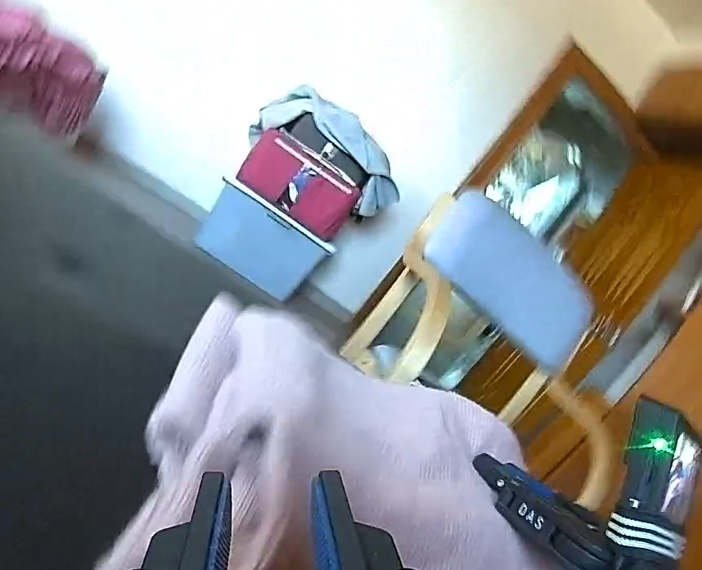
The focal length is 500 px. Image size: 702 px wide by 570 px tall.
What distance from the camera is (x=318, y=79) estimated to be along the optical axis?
231.9cm

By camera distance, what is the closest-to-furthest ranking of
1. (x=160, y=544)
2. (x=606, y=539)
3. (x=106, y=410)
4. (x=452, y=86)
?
(x=160, y=544) < (x=606, y=539) < (x=106, y=410) < (x=452, y=86)

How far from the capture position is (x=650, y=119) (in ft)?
7.074

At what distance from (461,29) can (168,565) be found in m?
2.623

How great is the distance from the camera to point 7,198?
0.353 m

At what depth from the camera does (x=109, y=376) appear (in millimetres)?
248

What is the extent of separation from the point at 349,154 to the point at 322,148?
117 mm

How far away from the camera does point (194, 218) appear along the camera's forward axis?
2320 mm

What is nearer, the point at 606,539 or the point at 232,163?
the point at 606,539

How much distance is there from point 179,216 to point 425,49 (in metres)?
1.449

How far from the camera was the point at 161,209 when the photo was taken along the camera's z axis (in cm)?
221.1

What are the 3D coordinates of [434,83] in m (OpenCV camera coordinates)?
(0.442, -1.009, 2.357)

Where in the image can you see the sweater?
(357, 434)

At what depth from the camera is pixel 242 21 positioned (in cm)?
217.8

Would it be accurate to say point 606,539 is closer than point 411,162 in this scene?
Yes

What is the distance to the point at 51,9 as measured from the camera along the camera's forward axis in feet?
6.618

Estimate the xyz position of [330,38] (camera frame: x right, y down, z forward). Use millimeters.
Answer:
(-53, -1199, 2244)

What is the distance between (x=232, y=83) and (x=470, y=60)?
116.9 centimetres
